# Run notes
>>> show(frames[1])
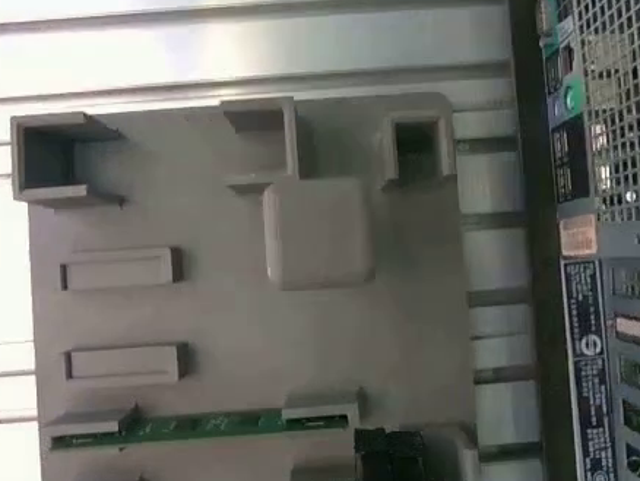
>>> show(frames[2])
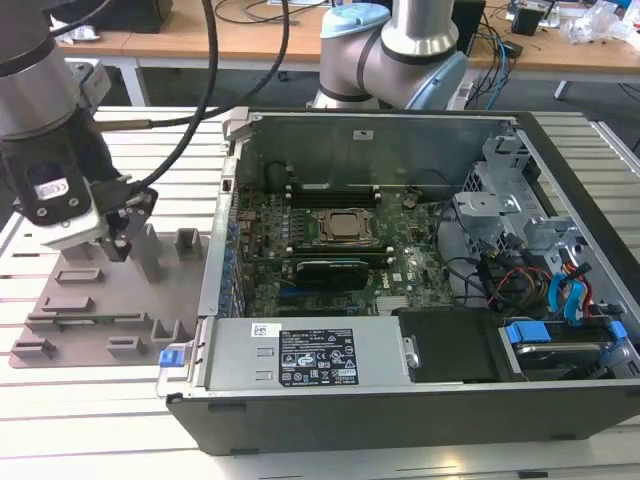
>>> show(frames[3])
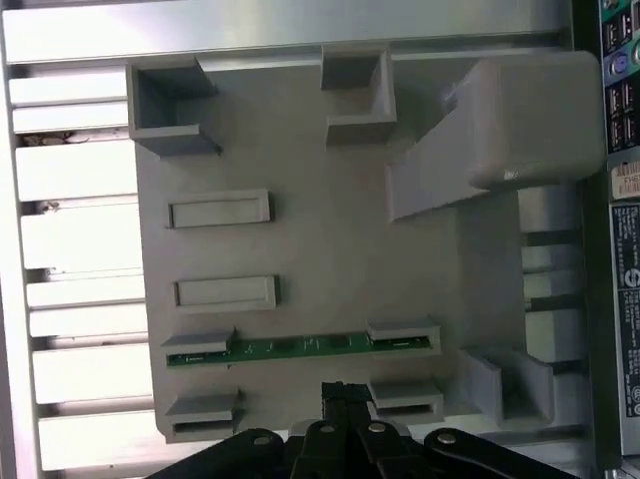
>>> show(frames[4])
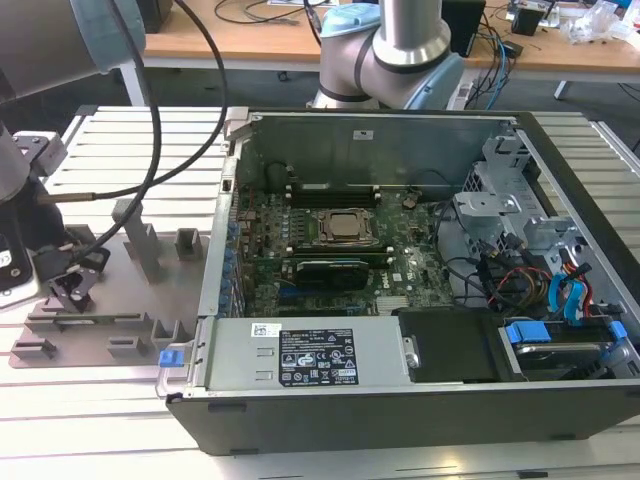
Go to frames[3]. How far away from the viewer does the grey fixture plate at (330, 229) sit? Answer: 223 millimeters
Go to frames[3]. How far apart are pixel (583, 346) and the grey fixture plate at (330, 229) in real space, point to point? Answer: 163 millimeters
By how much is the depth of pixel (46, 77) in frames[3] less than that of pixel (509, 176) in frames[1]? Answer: 67 millimeters
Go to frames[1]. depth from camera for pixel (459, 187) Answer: 296 millimeters
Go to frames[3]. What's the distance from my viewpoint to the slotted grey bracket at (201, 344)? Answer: 201 millimeters
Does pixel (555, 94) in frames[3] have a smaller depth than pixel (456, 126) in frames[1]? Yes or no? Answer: yes
